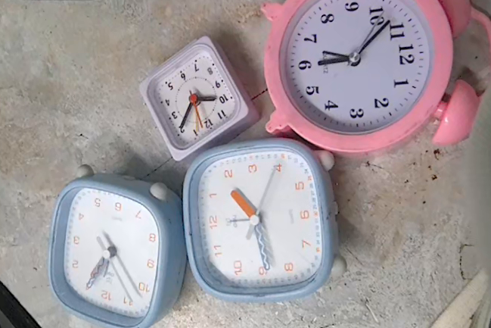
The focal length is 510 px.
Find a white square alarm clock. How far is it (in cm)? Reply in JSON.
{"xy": [202, 110], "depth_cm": 35.2}
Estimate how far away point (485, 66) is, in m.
0.31
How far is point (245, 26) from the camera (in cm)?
36.6
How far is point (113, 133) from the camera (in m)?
0.40
